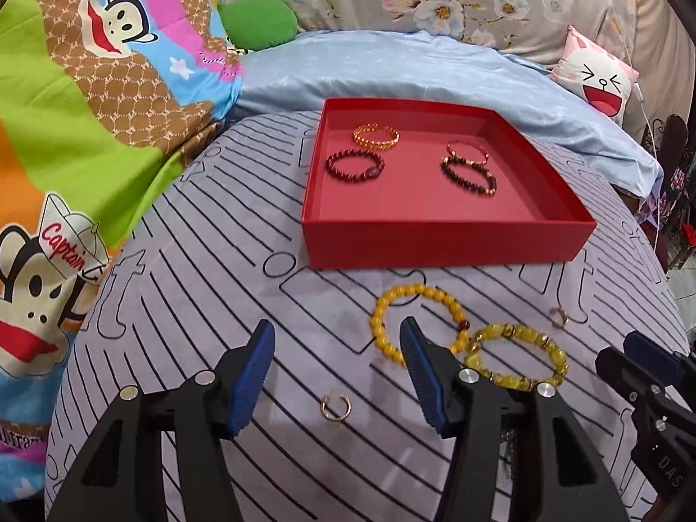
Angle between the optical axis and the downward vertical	38 degrees
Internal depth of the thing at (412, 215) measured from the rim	4.9 cm
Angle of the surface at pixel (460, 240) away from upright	1 degree
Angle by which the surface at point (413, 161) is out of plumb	90 degrees
